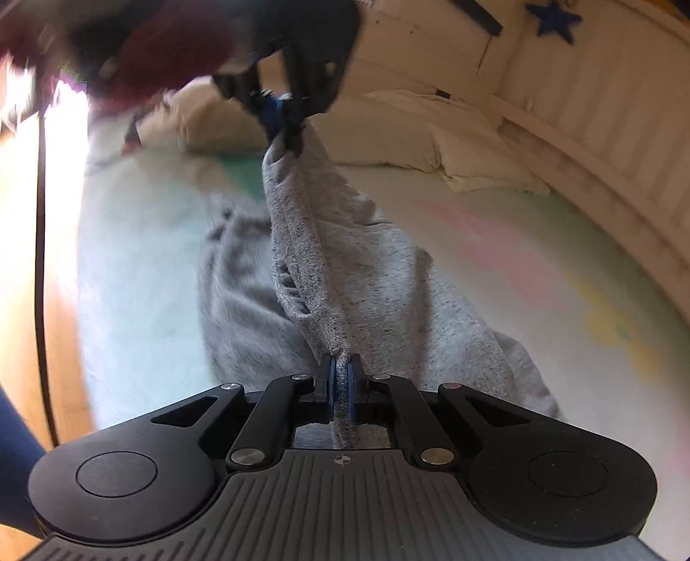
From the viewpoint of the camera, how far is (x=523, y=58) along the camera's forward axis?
38.23 inches

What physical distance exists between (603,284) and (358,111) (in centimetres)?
72.5

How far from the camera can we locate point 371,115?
58.4 centimetres

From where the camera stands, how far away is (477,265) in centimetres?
46.8

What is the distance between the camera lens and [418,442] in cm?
6.3

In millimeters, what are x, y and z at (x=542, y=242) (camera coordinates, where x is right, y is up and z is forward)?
(483, 123, 646)

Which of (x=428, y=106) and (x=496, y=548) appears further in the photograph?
(x=428, y=106)

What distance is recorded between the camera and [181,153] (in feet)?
1.402

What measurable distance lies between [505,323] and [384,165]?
433 millimetres

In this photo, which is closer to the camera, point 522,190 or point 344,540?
point 344,540

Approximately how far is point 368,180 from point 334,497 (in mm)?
572

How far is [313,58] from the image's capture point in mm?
173

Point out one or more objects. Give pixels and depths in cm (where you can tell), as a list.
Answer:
- smaller pillow (465,151): 77.4 cm
- slatted rail (603,130)

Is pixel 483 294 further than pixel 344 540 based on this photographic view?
Yes

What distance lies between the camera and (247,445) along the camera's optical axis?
0.202 ft

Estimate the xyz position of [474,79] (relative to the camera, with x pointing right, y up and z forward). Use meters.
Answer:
(0.555, 0.869, 1.010)

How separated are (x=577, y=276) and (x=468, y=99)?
0.884 metres

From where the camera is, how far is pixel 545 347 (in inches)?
14.57
